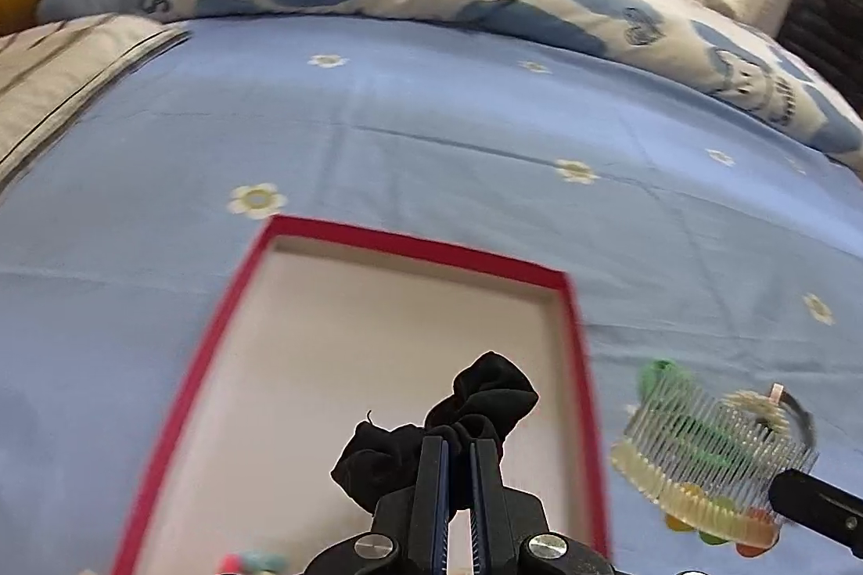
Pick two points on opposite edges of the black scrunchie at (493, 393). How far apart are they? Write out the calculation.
Actual size: about 6.3 cm
Edge pixels: (341, 487), (529, 382)
Size in pixels = sqrt((529 - 341)^2 + (487 - 382)^2) = 215 px
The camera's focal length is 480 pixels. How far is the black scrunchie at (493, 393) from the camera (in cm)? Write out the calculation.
Distance = focal length * actual size / size in pixels = 480 * 6.3 / 215 = 14.1 cm
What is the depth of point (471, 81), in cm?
57.5
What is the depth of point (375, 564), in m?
0.073
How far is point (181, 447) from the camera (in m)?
0.207
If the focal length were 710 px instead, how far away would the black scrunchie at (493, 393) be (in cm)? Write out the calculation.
Distance = focal length * actual size / size in pixels = 710 * 6.3 / 215 = 20.8 cm
